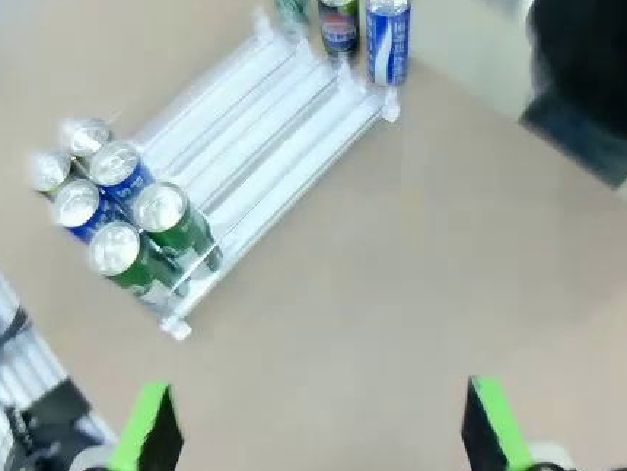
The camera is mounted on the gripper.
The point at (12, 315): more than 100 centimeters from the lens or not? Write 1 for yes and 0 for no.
0
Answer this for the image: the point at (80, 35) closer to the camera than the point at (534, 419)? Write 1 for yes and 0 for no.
0
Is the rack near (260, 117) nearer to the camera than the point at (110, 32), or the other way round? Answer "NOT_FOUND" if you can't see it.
rack near (260, 117)
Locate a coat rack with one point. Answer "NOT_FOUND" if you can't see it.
NOT_FOUND
